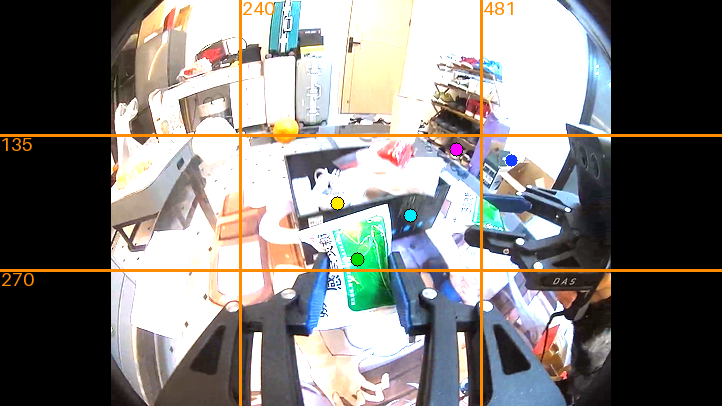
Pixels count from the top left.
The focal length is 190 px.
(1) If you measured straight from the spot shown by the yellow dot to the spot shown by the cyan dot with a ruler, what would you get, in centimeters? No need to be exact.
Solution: 10 cm
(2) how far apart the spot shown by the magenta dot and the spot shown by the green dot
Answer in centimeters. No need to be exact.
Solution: 177 cm
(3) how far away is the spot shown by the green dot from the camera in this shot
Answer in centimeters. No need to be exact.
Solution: 12 cm
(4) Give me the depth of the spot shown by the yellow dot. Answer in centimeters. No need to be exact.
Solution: 15 cm
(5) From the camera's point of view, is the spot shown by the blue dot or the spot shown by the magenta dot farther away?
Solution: the spot shown by the magenta dot
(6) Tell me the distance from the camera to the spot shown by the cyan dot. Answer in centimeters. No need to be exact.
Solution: 21 cm
